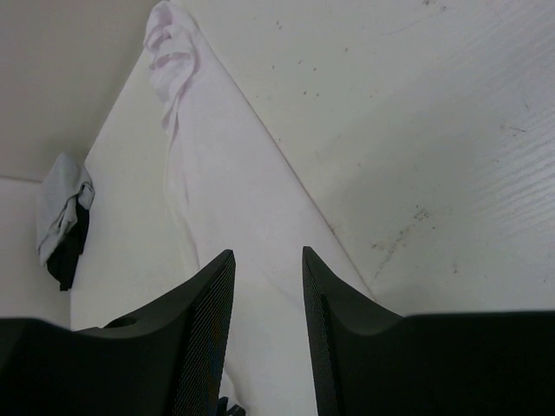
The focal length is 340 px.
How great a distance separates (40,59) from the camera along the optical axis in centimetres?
57.6

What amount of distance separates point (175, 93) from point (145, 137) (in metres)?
0.117

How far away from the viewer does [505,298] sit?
16.2 cm

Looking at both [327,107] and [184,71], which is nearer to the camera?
[327,107]

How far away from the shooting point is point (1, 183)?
844mm

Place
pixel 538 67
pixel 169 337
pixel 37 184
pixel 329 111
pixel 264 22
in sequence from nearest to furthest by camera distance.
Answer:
1. pixel 169 337
2. pixel 538 67
3. pixel 329 111
4. pixel 264 22
5. pixel 37 184

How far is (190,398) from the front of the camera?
78 mm

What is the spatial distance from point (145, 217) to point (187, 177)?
131 millimetres

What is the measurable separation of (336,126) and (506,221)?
0.420ft

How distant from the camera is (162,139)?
1.552 ft

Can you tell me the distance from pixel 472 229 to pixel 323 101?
0.142 m

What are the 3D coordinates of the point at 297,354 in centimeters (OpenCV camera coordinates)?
(1.4, 10.8, 25.6)

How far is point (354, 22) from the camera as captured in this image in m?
0.245

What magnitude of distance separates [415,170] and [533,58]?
76mm

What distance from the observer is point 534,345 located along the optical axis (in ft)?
0.103

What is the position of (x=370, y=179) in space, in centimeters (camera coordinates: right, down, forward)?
(6.0, -2.0, 22.3)

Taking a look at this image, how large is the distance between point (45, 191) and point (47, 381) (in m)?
0.910

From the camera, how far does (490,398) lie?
0.094ft

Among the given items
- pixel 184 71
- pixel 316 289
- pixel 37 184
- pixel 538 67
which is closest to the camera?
pixel 316 289

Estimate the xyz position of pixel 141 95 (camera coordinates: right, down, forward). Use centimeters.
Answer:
(-22.4, -18.8, 55.3)

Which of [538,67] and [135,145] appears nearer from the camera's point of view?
[538,67]

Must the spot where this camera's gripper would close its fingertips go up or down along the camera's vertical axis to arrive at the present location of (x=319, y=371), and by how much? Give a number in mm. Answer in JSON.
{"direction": "down", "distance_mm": 24}

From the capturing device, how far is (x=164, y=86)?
17.65 inches

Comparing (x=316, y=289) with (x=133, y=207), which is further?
(x=133, y=207)

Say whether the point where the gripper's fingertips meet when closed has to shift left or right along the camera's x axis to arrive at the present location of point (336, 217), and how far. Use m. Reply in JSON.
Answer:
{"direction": "right", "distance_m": 0.046}

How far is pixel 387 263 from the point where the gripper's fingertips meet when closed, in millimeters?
94

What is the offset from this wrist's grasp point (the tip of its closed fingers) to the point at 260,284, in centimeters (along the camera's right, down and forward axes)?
(-1.1, 4.4, 14.5)
